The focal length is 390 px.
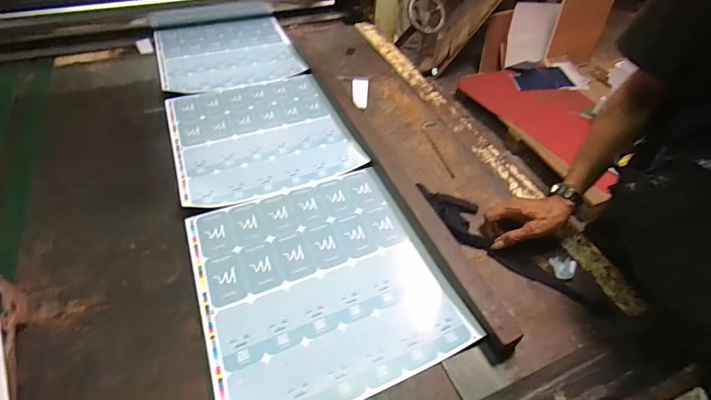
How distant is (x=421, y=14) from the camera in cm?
121.3

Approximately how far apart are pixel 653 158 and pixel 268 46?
97.3 cm

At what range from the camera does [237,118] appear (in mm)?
902

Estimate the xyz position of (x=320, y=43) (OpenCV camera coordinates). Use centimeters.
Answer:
(-10.3, -46.6, 115.7)

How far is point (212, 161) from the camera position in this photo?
31.75 inches

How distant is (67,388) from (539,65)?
2.814 metres

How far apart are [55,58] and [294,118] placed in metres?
0.660

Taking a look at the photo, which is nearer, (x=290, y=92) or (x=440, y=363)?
(x=440, y=363)

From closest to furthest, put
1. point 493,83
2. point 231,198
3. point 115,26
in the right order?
point 231,198 → point 115,26 → point 493,83

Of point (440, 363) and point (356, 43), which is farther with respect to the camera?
point (356, 43)

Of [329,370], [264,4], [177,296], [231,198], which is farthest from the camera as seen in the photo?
[264,4]

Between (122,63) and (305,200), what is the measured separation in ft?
2.301

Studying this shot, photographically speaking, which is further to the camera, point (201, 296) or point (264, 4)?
point (264, 4)

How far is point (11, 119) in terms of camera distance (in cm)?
87.9

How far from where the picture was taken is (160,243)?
0.670 metres

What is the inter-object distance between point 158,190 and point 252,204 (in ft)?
0.593

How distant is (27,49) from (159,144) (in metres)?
0.594

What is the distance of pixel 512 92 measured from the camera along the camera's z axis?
2.323m

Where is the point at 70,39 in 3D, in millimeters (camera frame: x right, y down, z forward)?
(-794, -450, 1123)

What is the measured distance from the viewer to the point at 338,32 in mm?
1248

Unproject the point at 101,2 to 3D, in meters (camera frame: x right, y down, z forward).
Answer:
(-0.714, -0.557, 1.123)

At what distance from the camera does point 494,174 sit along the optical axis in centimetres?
80.3

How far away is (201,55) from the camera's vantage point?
3.564ft
